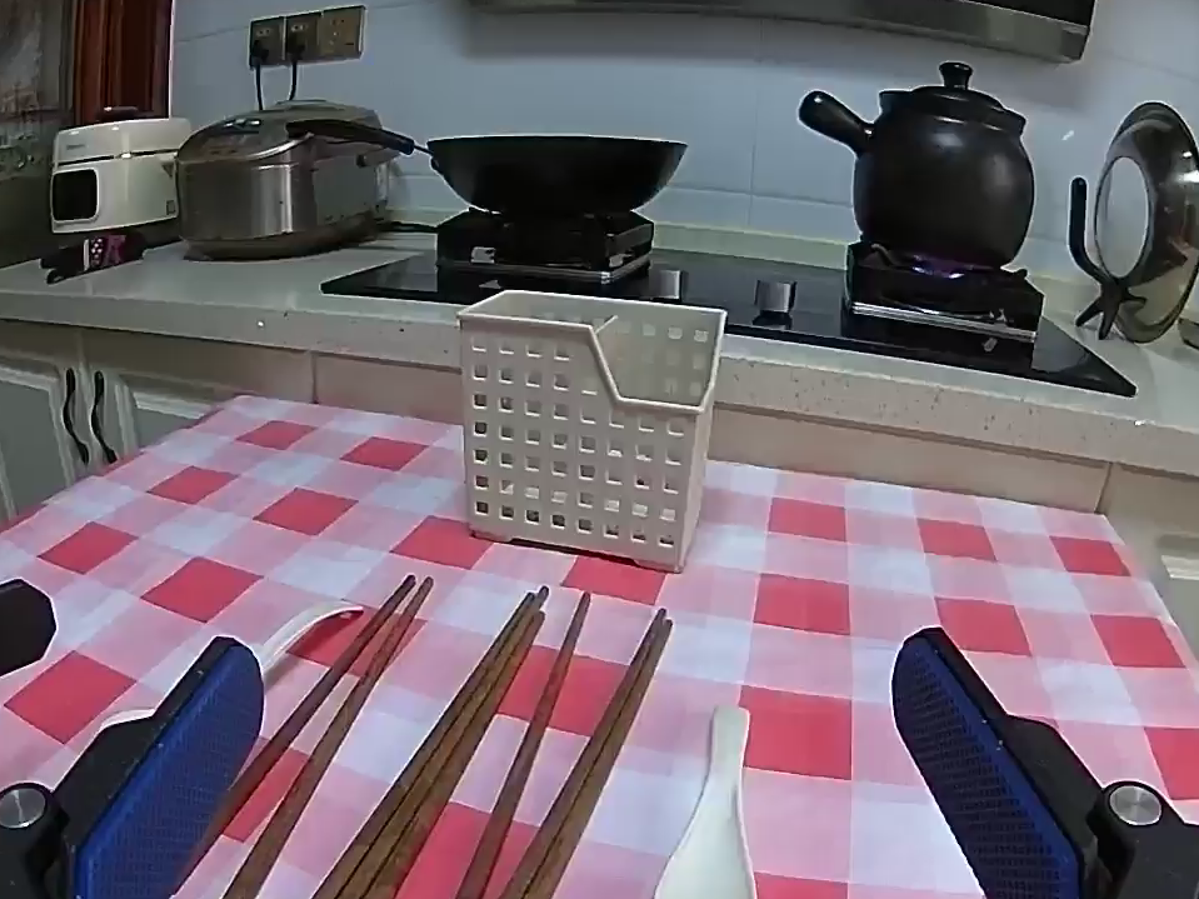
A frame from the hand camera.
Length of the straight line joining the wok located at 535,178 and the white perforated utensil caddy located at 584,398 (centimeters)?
approx. 44.2 centimeters
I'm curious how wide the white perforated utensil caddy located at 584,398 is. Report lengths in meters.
approx. 0.146 meters
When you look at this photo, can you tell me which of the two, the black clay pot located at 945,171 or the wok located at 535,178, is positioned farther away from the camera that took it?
the wok
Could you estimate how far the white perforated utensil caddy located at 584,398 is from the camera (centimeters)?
approx. 43.9 centimeters
